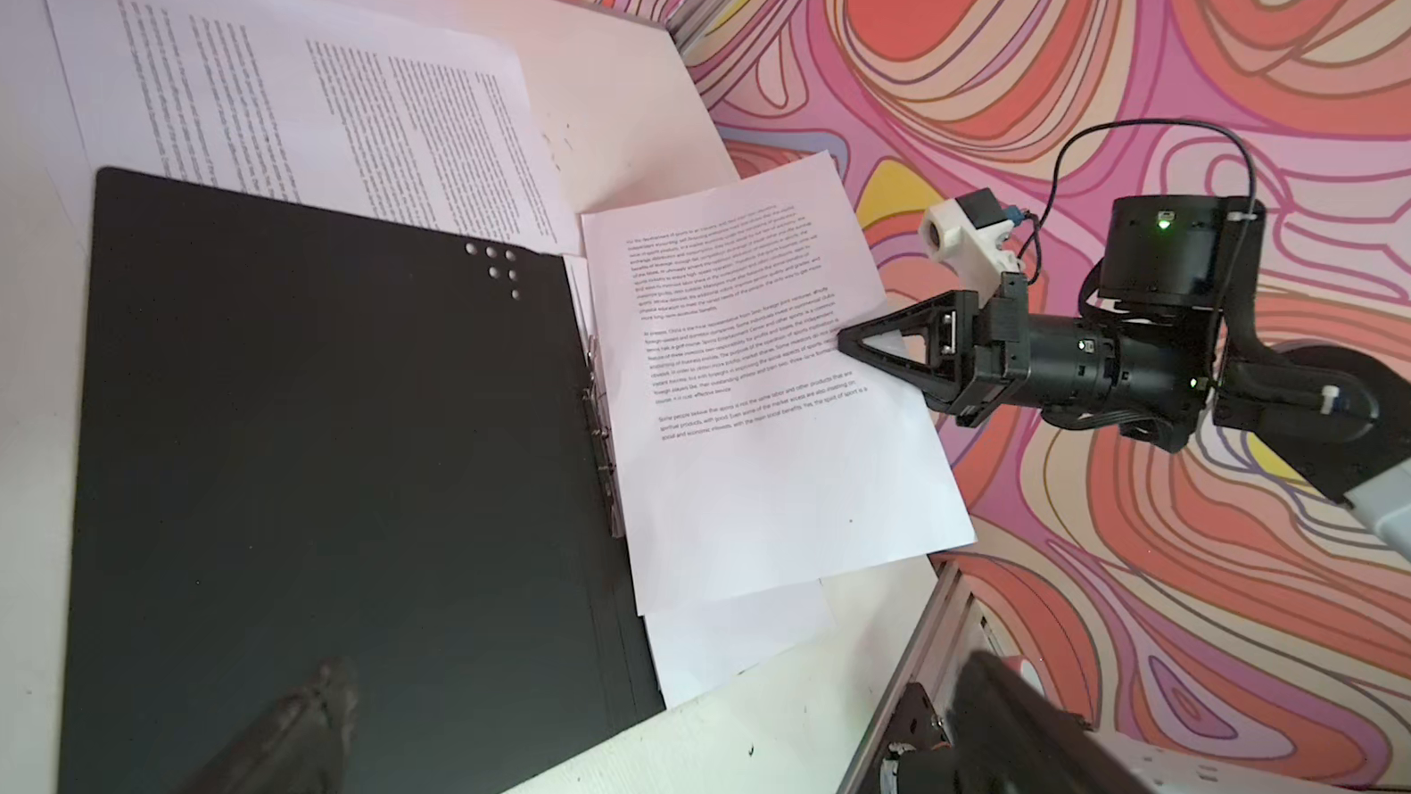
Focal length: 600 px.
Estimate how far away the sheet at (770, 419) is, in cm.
45.1
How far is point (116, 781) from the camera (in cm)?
21.8
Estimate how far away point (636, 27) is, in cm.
71.4
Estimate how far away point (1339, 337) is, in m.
0.50
